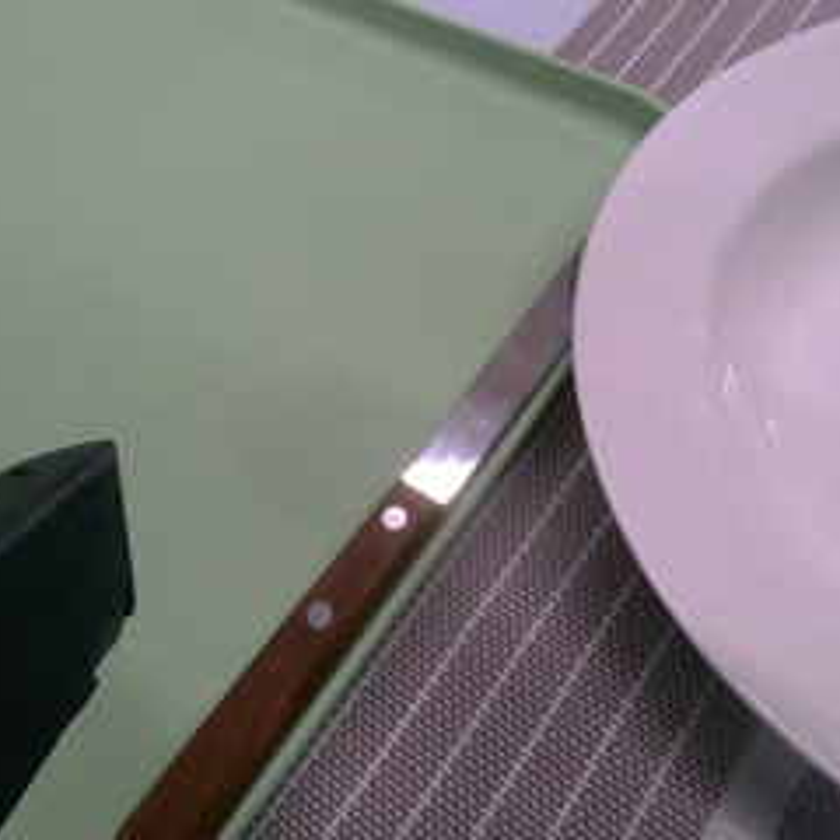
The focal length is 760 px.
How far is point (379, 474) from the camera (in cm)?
19.7
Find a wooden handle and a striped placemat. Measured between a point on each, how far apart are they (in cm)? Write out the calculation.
Wooden handle: pixel (194, 796), depth: about 15.9 cm
Striped placemat: pixel (540, 719), depth: about 16.9 cm
Gap across the image: about 7.5 cm
Depth gap = 16.9 - 15.9 = 1.0 cm
Straight-line distance = sqrt(gap across the image^2 + depth gap^2) = sqrt(7.5^2 + 1.0^2) = 7.6 cm
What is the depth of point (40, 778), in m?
0.17
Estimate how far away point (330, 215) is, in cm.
23.7
